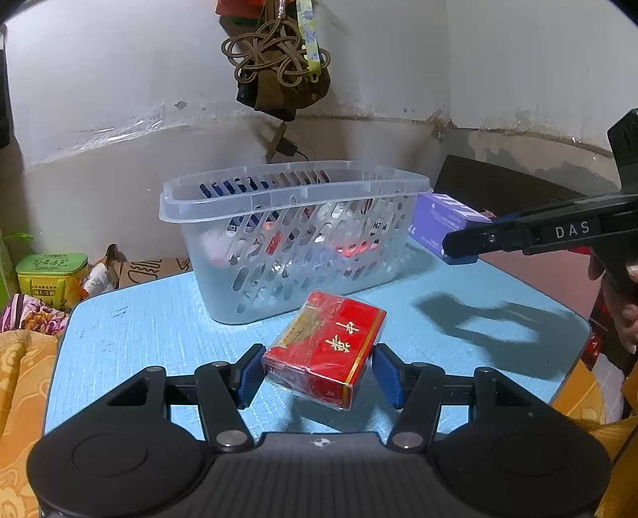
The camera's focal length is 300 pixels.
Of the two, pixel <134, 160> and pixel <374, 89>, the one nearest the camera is pixel <134, 160>.
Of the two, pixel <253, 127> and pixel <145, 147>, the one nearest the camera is pixel <145, 147>.
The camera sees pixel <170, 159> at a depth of 83 centimeters.
